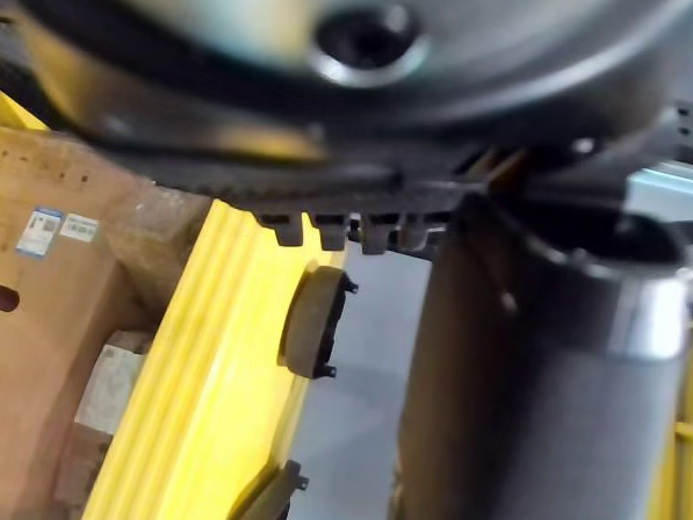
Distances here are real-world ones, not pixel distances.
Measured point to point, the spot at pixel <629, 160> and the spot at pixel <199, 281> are 223 millimetres apart.
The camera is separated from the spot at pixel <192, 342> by 216 millimetres.
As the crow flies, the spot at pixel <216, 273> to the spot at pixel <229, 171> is 183 millimetres.
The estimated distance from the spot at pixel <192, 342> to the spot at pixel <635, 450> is 218 millimetres.
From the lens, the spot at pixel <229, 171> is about 59 millimetres away.
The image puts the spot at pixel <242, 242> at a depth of 234 millimetres.
